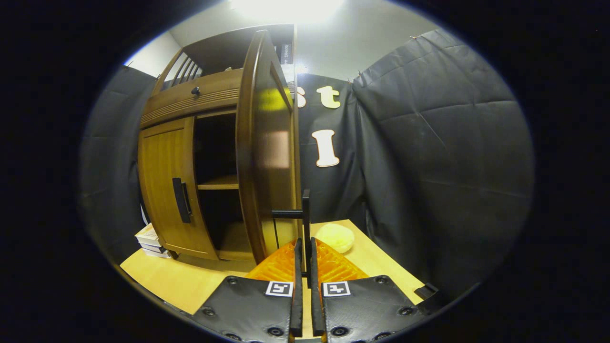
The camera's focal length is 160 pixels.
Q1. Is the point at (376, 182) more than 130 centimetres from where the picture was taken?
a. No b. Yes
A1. a

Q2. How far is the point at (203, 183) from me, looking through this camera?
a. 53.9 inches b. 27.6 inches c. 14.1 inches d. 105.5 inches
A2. c

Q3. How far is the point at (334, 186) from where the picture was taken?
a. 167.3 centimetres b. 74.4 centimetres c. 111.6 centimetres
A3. c

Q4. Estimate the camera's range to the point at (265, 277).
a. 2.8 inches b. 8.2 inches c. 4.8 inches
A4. a

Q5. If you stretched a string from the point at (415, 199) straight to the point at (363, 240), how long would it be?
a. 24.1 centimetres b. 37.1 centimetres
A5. b

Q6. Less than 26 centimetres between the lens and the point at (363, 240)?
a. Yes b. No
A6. b

